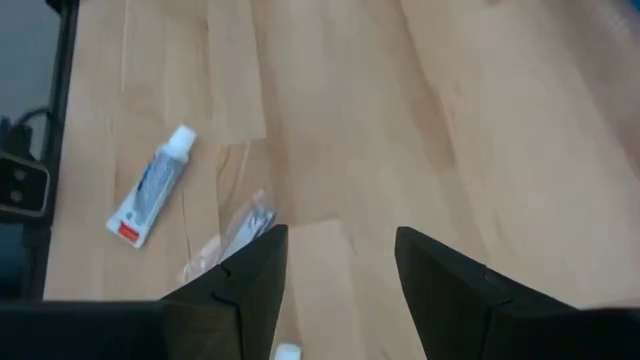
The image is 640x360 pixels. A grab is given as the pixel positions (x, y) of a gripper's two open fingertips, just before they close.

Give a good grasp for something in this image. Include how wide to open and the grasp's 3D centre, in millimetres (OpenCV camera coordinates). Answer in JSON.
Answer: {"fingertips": [[232, 215], [264, 246]], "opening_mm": 36, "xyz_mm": [-52, 36, 244]}

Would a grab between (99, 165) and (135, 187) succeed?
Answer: No

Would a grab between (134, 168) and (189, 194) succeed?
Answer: Yes

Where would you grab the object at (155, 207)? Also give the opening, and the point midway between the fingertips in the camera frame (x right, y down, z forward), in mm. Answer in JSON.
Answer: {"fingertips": [[141, 171], [179, 198]], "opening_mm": 45, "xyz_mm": [-128, 2, 264]}

